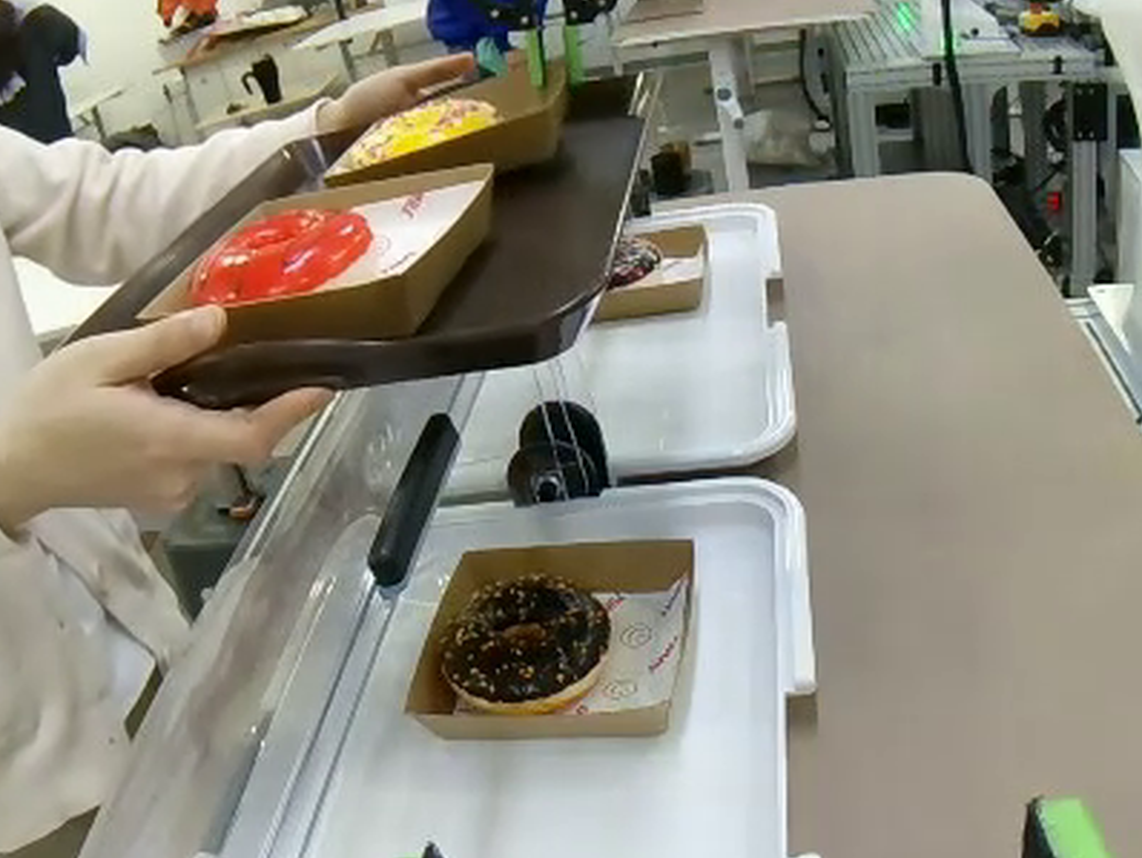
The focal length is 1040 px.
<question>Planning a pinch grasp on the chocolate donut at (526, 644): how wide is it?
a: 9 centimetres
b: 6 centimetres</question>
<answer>a</answer>
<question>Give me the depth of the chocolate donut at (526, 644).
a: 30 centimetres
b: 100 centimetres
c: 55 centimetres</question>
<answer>c</answer>
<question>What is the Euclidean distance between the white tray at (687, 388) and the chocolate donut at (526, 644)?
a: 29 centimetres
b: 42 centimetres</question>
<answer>a</answer>
